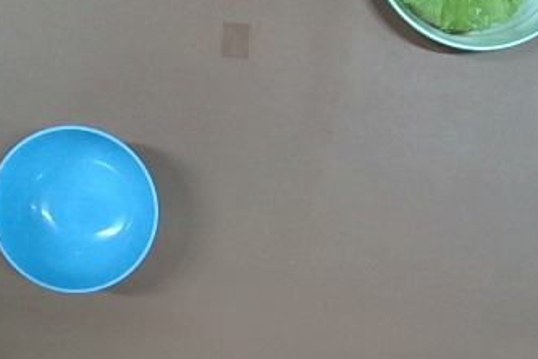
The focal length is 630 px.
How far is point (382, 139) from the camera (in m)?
0.56
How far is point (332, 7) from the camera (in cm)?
54.2
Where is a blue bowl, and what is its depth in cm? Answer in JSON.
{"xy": [75, 201], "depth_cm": 54.9}
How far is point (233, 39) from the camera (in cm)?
54.2
